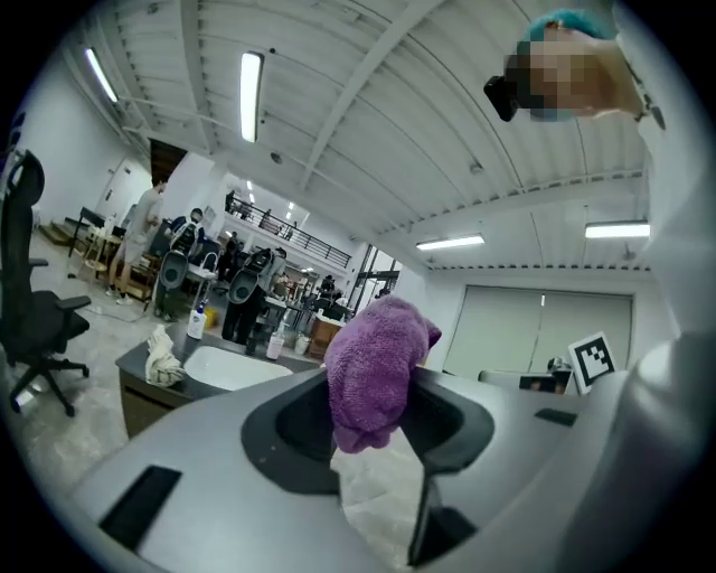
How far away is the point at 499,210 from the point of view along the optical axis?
157.5cm

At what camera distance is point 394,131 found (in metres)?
1.350

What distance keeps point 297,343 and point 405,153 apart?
3.262m

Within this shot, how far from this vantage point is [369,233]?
11.763 ft

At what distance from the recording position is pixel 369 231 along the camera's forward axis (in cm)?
358.3

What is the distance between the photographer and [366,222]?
344.1 centimetres

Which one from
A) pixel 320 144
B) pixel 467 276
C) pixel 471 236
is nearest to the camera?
pixel 320 144

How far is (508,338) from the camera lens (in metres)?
2.580

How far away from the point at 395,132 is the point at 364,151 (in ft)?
1.624

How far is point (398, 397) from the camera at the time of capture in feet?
0.237

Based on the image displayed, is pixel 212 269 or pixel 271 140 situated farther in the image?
pixel 212 269

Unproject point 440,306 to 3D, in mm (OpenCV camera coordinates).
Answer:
(1972, 493, 3998)

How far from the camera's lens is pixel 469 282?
140.27 inches

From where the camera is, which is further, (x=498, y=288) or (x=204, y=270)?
(x=498, y=288)

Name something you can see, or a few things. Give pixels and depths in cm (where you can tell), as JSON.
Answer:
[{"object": "cabinet", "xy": [151, 406]}, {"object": "purple cloth", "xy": [379, 369], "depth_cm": 7.1}]

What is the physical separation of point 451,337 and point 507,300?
1444 millimetres

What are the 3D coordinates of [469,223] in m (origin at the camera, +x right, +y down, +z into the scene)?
(1.626, -0.954, 2.217)

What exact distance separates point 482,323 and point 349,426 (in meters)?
4.032
